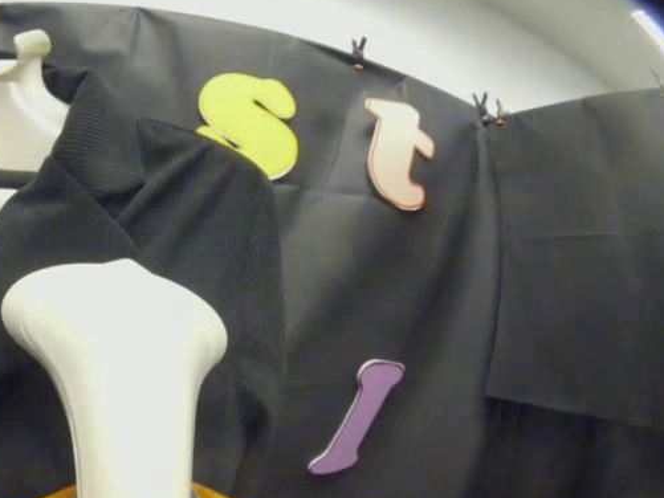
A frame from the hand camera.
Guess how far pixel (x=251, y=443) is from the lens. I'd estimate 0.222 m.
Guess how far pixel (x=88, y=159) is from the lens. I'd estimate 0.197 m.
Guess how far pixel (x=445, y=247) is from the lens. I'd estimate 0.927 m.
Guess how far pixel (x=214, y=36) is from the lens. I'd estimate 0.737 m.
